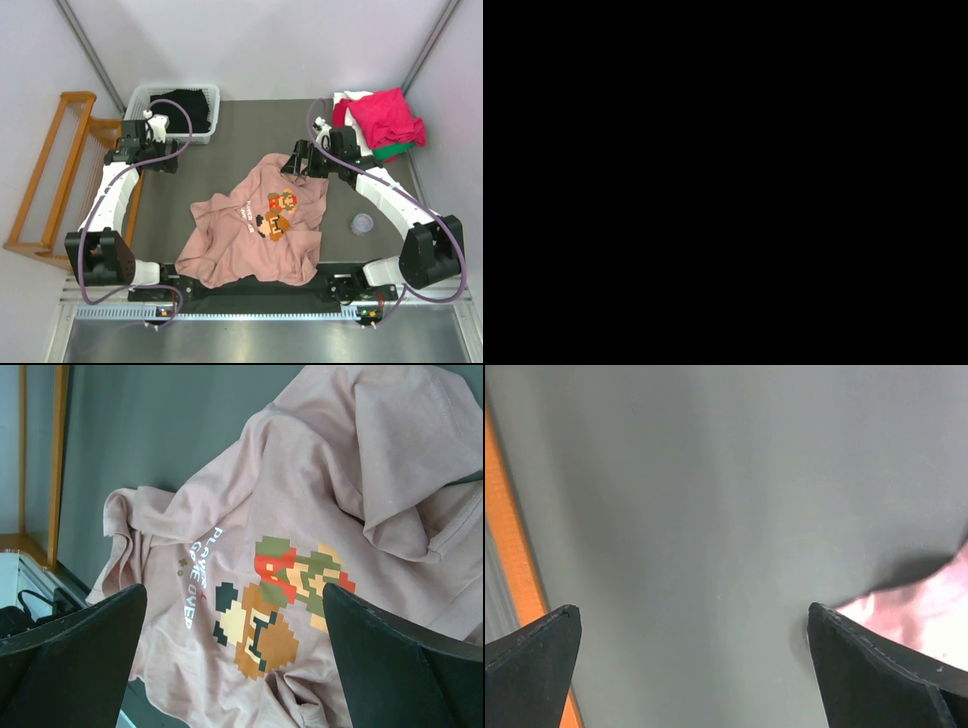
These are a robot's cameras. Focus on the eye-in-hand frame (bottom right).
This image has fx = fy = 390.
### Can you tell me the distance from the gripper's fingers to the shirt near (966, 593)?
I estimate 217 mm.

